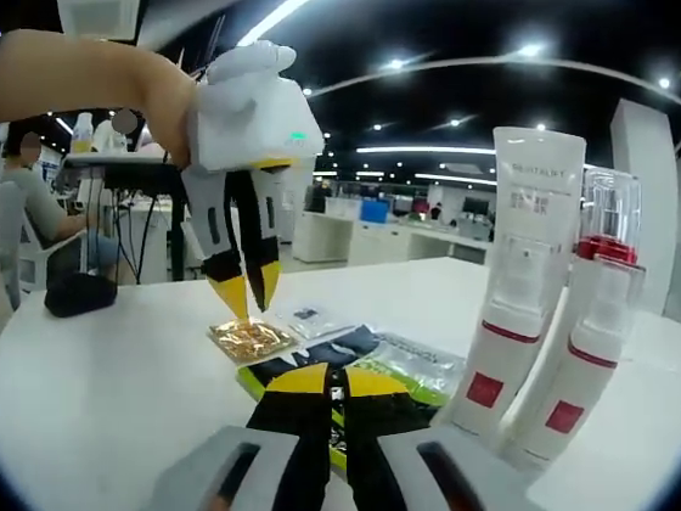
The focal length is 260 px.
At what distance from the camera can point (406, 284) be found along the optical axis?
1.672 ft

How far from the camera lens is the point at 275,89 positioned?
11.2 centimetres

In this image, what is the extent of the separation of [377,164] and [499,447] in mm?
5266

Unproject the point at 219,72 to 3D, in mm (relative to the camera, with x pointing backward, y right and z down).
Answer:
(-96, -61, -93)

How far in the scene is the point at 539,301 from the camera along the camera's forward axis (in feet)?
0.286

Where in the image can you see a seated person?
(34, 200)

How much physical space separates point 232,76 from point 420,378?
24.7 centimetres

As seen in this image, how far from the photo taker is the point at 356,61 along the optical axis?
2.545m

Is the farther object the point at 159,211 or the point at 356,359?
the point at 159,211

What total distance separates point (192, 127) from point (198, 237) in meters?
0.074

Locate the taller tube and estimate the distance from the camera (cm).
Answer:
(527, 285), 9.1 cm

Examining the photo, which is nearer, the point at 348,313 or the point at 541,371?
the point at 541,371

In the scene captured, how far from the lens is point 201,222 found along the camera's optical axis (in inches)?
6.12

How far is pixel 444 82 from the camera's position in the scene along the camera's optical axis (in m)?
2.547

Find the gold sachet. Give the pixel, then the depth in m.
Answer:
(247,337), 0.216 m

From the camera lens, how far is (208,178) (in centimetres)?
14.9

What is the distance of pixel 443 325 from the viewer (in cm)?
31.6

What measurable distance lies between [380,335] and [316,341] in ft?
0.238

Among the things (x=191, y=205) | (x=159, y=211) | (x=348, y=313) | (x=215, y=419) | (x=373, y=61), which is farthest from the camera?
(x=373, y=61)

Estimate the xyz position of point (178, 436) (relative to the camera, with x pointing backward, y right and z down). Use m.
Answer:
(-0.097, -0.092, 0.103)
